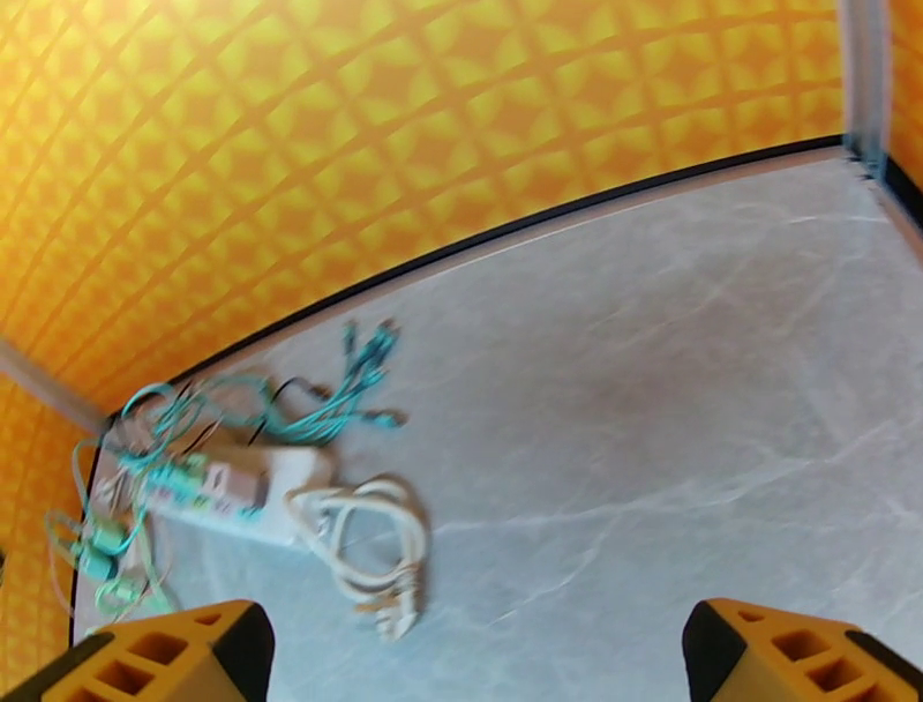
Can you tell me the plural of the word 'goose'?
Geese

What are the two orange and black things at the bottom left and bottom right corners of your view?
My gripper's fingers

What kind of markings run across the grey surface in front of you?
Pale, marble-like veins

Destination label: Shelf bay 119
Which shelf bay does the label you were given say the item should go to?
The item should go to shelf bay 119.

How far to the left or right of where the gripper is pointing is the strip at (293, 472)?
Left by 145 mm

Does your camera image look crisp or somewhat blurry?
Somewhat blurry

